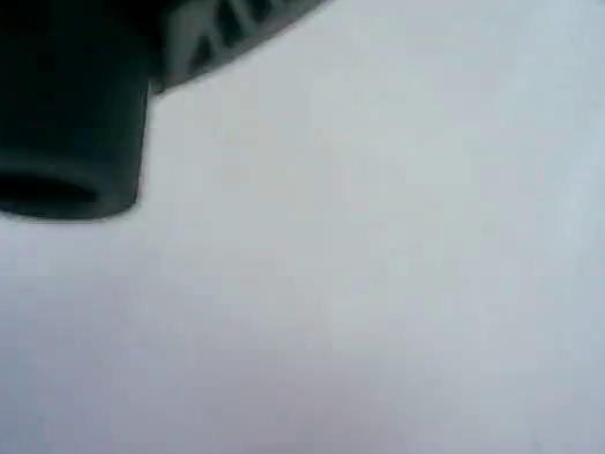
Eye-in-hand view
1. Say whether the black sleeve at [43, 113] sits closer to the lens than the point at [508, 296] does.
yes
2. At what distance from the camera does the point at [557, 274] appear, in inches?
7.3 inches
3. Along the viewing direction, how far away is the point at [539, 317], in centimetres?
18.9 centimetres
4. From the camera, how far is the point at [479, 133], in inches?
6.8 inches
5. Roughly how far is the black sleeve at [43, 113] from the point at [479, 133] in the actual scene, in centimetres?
14.1 centimetres
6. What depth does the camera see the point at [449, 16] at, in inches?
6.4 inches
